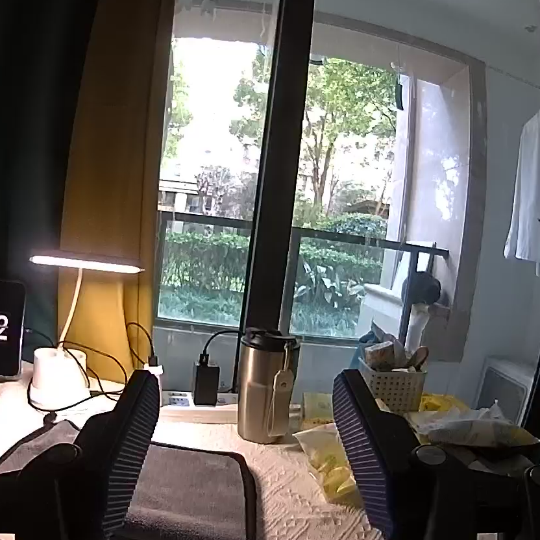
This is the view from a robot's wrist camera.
**Question:** From this photo, how wide is the steel tumbler (cm)? Answer in a sentence.
**Answer:** It's about 7.9 centimetres across.

**Question:** From the camera, how far is the steel tumbler (cm)? Tell me briefly.
**Answer:** 55.2 centimetres, roughly.

**Question:** Measure how far the basket located at column 394, row 386 and the power strip located at column 199, row 405 are from each other. (in cm) Answer in a sentence.
**Answer:** The distance is about 31.7 centimetres.

